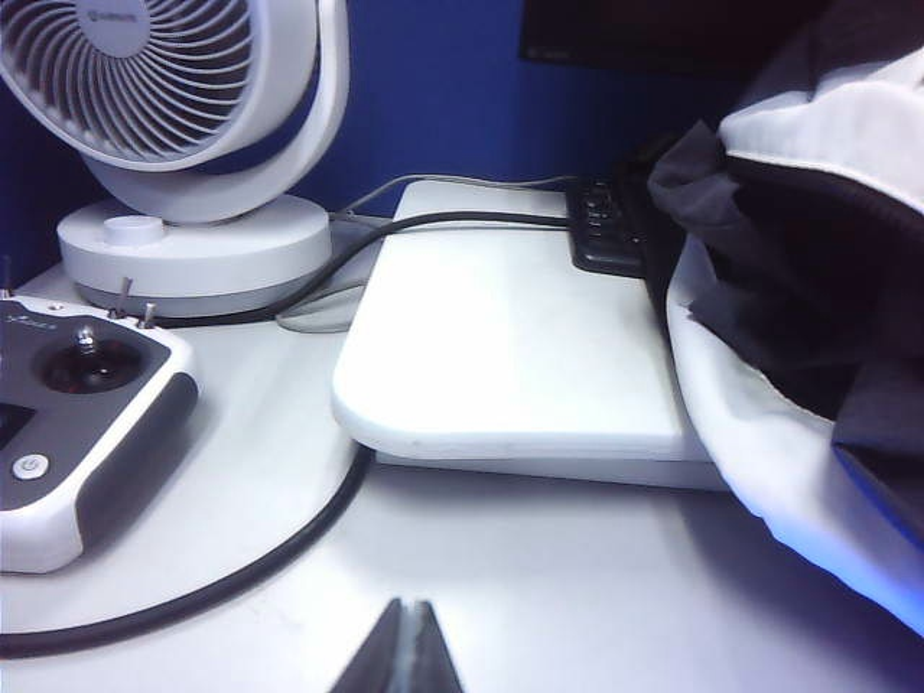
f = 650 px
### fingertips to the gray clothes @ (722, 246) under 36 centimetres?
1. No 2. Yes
2

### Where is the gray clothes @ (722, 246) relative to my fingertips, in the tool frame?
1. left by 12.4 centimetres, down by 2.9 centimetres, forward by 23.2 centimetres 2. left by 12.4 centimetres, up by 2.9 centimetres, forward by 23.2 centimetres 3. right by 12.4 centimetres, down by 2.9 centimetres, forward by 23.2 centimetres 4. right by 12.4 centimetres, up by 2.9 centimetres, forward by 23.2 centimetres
3

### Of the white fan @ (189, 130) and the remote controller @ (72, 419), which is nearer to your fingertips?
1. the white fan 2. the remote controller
2

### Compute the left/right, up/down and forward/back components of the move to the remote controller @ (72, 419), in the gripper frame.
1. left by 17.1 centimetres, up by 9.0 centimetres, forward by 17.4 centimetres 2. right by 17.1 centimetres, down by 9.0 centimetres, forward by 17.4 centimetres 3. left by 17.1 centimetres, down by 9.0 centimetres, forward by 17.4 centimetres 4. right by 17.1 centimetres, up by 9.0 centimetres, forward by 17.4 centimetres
3

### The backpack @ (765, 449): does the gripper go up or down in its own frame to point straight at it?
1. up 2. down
2

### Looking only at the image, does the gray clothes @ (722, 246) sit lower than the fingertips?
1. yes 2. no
2

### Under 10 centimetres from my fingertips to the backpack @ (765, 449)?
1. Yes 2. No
2

